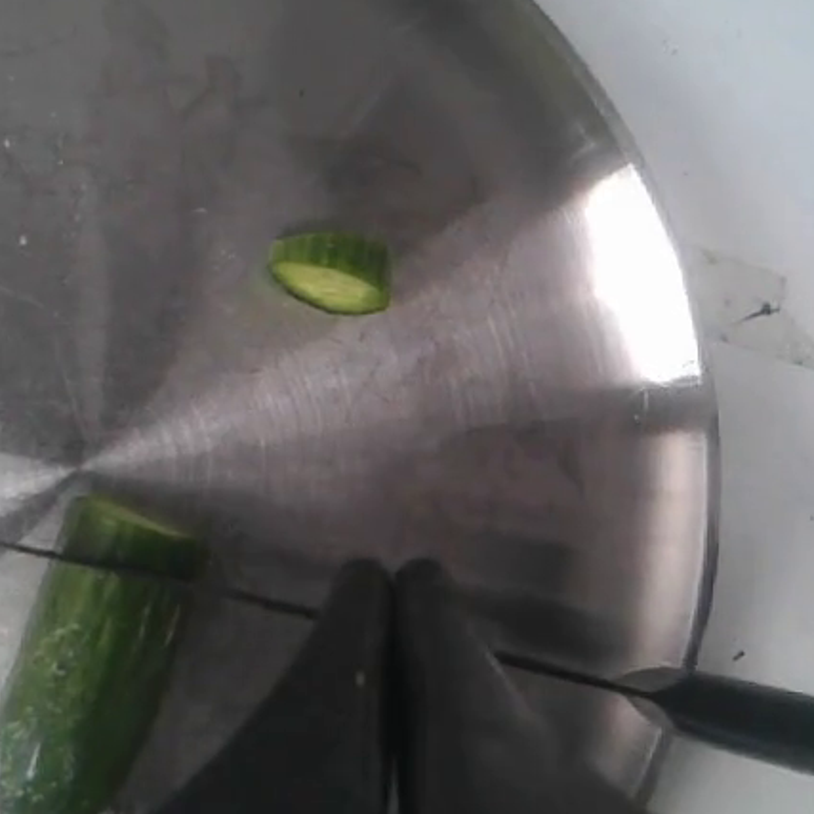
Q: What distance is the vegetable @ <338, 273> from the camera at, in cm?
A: 17.5
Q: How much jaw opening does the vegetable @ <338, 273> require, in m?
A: 0.023
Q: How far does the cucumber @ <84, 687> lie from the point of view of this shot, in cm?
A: 14.7
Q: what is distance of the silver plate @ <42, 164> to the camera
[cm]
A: 17.7
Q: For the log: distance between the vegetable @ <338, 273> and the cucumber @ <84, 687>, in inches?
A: 3.2
